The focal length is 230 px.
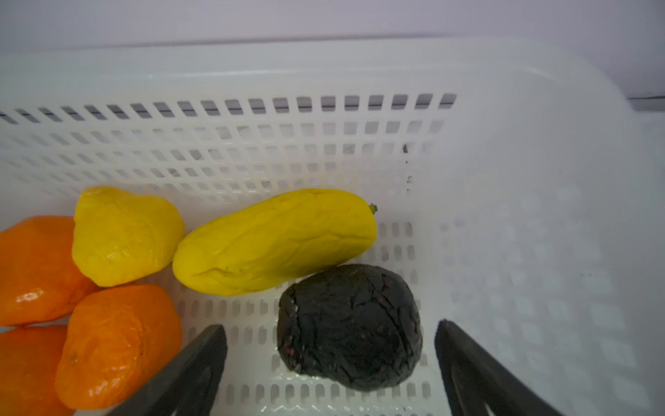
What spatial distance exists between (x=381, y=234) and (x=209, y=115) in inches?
5.19

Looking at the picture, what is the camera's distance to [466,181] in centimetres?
13.2

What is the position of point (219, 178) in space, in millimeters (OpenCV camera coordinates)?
(-68, -13, 145)

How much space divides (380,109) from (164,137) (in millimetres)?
108

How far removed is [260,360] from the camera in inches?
6.02

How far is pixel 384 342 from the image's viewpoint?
0.334 ft

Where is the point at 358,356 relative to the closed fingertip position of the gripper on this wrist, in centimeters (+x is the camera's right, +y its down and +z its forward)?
(1.4, 1.2, 0.7)

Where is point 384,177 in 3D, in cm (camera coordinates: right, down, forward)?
(3.7, -1.5, 15.3)

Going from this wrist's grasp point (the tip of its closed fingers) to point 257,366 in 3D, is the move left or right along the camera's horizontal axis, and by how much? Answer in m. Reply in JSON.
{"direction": "left", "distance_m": 0.045}

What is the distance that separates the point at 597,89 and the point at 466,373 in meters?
0.101

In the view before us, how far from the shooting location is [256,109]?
10.7cm

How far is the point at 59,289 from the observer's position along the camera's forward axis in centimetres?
13.3

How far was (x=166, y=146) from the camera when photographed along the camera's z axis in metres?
0.123

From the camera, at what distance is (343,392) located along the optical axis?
0.148 metres

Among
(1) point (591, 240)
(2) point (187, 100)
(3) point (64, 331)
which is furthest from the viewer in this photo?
(3) point (64, 331)

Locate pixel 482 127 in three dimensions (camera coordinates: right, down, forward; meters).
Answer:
(0.072, -0.032, 0.109)

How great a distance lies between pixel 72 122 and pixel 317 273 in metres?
0.137

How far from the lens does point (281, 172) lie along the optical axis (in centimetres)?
14.3

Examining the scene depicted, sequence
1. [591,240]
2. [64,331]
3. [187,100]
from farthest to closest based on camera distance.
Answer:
1. [64,331]
2. [187,100]
3. [591,240]

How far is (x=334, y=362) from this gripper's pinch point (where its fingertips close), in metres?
0.019

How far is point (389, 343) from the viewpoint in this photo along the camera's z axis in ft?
0.335

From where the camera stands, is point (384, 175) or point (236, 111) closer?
point (236, 111)

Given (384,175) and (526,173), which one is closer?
(526,173)

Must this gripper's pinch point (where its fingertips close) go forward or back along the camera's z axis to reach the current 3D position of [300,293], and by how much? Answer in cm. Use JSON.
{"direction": "forward", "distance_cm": 2.4}

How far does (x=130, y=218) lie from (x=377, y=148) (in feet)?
0.466

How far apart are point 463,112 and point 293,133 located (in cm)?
8.2

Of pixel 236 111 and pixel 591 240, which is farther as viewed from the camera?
pixel 236 111
